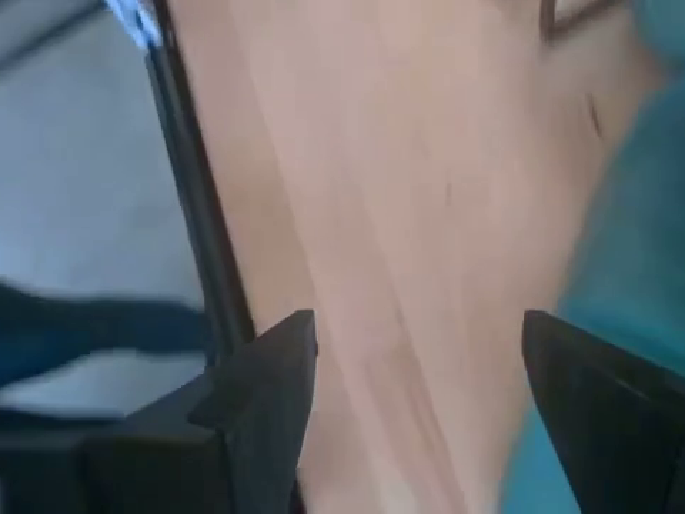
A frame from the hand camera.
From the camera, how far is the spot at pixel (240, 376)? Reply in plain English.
From the viewpoint of this photo, the spot at pixel (240, 376) is 0.07 meters away.

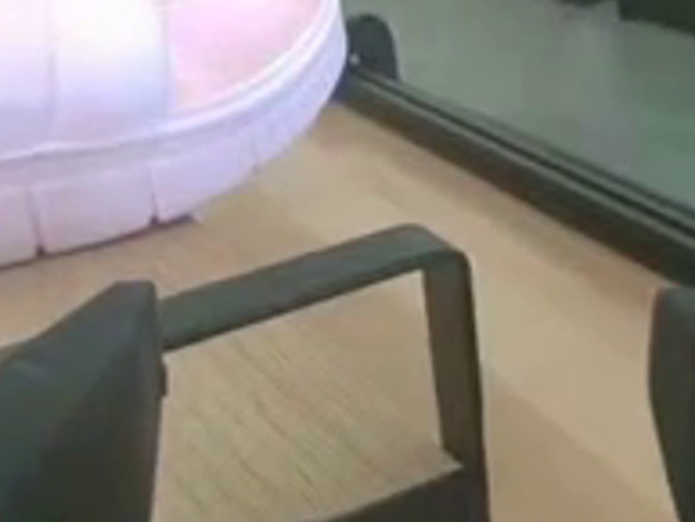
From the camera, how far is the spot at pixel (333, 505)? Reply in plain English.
From the viewpoint of this photo, the spot at pixel (333, 505) is 0.16 meters away.

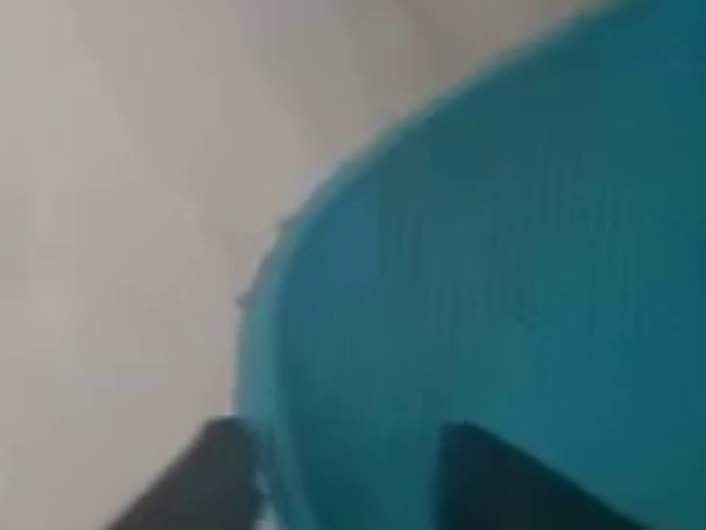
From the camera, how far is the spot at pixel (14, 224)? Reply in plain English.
From the viewpoint of this photo, the spot at pixel (14, 224) is 0.16 meters away.

